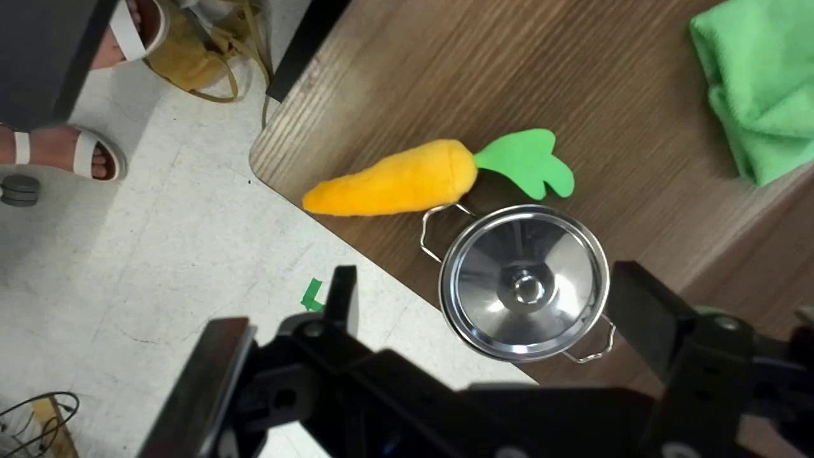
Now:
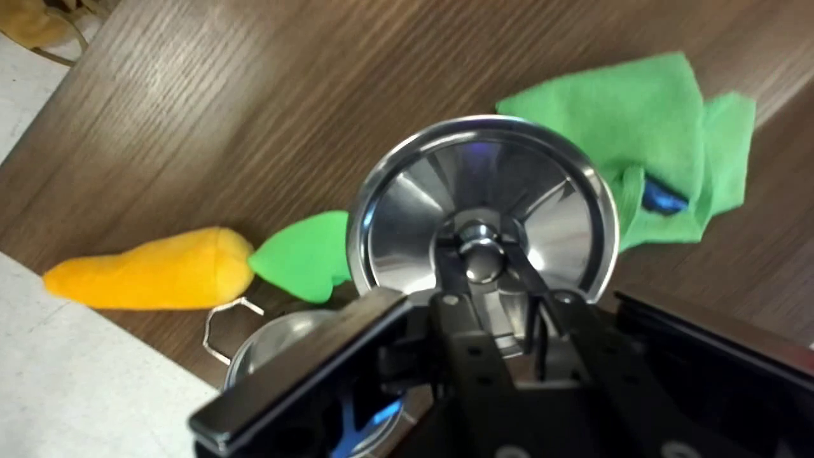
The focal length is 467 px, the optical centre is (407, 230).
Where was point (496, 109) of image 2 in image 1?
[691, 25]
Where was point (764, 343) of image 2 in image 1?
on the gripper
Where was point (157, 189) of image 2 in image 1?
[390, 126]
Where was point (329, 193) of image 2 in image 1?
[534, 117]
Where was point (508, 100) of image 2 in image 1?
[704, 15]
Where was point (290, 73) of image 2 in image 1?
[502, 14]
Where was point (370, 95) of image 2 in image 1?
[570, 27]
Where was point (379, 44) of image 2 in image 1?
out of view
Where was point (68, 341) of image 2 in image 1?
hidden
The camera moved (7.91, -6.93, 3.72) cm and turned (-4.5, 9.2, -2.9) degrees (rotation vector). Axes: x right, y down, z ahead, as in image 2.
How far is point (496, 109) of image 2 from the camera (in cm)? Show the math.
Same point in image 1: (691, 25)
Lens distortion: small
With the camera's turn undone = (691, 25) rotated by (4.5, -9.2, 2.9) degrees = (615, 11)
Disparity in x = 615 - 496 = 119 px
Pixels from centre = 615 - 407 = 208 px
Depth = (focal length * move right - pixels from centre * move ahead) / disparity = (467 * 7.91 - 208 * 3.72) / 119 = (3693.97 - 773.76) / 119 = 2920.21 / 119 = 24.5 cm
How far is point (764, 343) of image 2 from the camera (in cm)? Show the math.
Same point in image 1: it moves with the camera, so can't triangulate
Estimated depth: about 10.5 cm
